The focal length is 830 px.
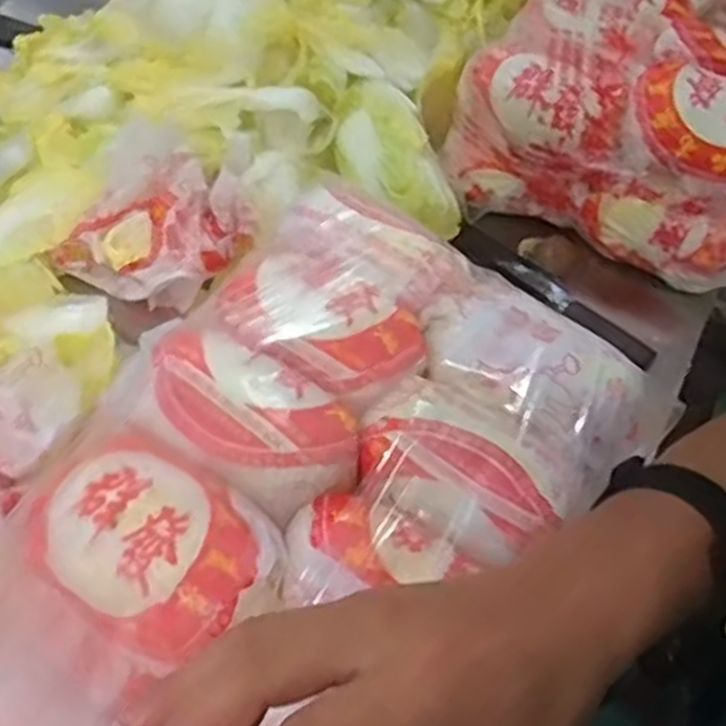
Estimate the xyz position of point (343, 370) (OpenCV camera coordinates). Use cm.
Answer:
(-1.5, 0.5, 60.5)

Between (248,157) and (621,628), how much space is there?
0.666 metres

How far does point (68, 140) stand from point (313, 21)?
30.5 centimetres

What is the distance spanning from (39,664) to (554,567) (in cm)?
41.1

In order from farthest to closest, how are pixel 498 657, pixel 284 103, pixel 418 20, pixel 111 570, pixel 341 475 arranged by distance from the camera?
pixel 418 20
pixel 284 103
pixel 341 475
pixel 111 570
pixel 498 657

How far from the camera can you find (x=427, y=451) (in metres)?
0.566

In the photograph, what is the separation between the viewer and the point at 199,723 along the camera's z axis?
9.79 inches

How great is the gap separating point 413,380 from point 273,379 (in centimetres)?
10.1

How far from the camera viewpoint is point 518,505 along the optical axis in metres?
0.549

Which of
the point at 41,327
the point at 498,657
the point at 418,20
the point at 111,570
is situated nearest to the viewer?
the point at 498,657

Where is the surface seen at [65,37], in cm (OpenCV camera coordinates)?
(-36.5, -40.0, 99.4)

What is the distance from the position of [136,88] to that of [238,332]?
43.5 centimetres

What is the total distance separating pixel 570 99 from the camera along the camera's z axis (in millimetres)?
807

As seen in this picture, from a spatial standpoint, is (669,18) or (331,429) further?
(669,18)

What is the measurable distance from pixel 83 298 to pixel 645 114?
1.873 ft

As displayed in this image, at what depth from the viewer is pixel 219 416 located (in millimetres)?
566

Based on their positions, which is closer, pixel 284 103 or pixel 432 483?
pixel 432 483

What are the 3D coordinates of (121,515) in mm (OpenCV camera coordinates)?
(-151, 95, 520)

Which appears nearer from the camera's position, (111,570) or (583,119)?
(111,570)

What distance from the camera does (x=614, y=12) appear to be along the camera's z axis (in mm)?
859

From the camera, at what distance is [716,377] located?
1.686 meters

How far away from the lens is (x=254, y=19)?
2.867ft

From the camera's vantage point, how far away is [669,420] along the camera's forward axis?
2.239 feet
